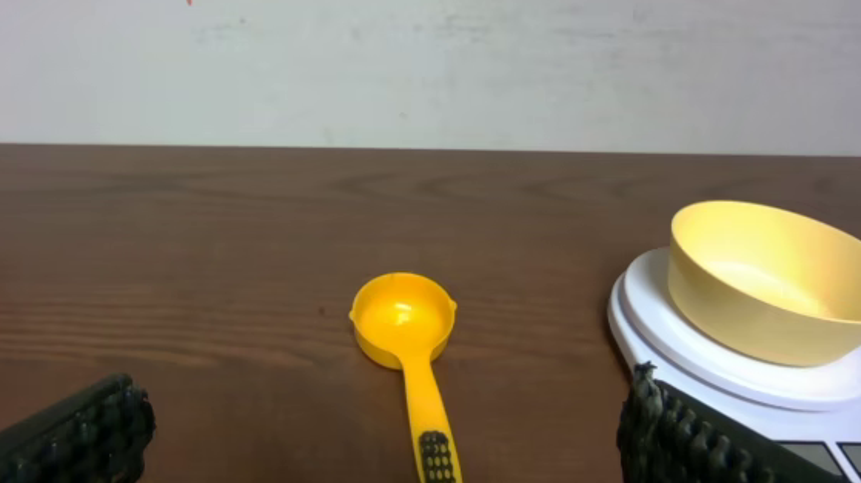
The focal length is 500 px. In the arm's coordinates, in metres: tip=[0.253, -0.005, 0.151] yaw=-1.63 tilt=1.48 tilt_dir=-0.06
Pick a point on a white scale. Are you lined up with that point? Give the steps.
White scale: pixel (809, 406)
Spot straight below the gripper: below the image
Gap right in the image ~ 0.224 m
Gap up in the image ~ 0.110 m
Image right, in the arm's axes = (cos(yaw), sin(yaw)) = (cos(-1.63), sin(-1.63)) = (-0.059, -0.998)
Image up, in the arm's axes = (-sin(yaw), cos(yaw)) = (0.998, -0.059)
Move = gap right * image right + gap up * image up = 0.224 * (-0.059, -0.998) + 0.110 * (0.998, -0.059) = (0.097, -0.230) m
Target = tip + move = (0.253, -0.005) + (0.097, -0.230) = (0.350, -0.235) m
Distance to move = sqrt(0.097**2 + (-0.230)**2) = 0.250 m
Lined up (within 0.02 m)? 0.250 >= 0.02, so no
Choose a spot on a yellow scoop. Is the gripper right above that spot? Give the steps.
Yellow scoop: pixel (402, 314)
Spot straight below the gripper: below the image
Gap right in the image ~ 0.013 m
Gap up in the image ~ 0.204 m
Image right, in the arm's axes = (cos(yaw), sin(yaw)) = (cos(-1.63), sin(-1.63)) = (-0.059, -0.998)
Image up, in the arm's axes = (-sin(yaw), cos(yaw)) = (0.998, -0.059)
Move = gap right * image right + gap up * image up = 0.013 * (-0.059, -0.998) + 0.204 * (0.998, -0.059) = (0.203, -0.025) m
Target = tip + move = (0.253, -0.005) + (0.203, -0.025) = (0.456, -0.030) m
Distance to move = sqrt(0.203**2 + (-0.025)**2) = 0.205 m
Lined up (within 0.02 m)? 0.205 >= 0.02, so no
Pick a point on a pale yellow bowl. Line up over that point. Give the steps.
Pale yellow bowl: pixel (772, 274)
Spot straight below the gripper: below the image
Gap right in the image ~ 0.257 m
Gap up in the image ~ 0.202 m
Image right, in the arm's axes = (cos(yaw), sin(yaw)) = (cos(-1.63), sin(-1.63)) = (-0.059, -0.998)
Image up, in the arm's axes = (-sin(yaw), cos(yaw)) = (0.998, -0.059)
Move = gap right * image right + gap up * image up = 0.257 * (-0.059, -0.998) + 0.202 * (0.998, -0.059) = (0.186, -0.268) m
Target = tip + move = (0.253, -0.005) + (0.186, -0.268) = (0.439, -0.273) m
Distance to move = sqrt(0.186**2 + (-0.268)**2) = 0.326 m
Already lined up (within 0.02 m)? 0.326 >= 0.02, so no
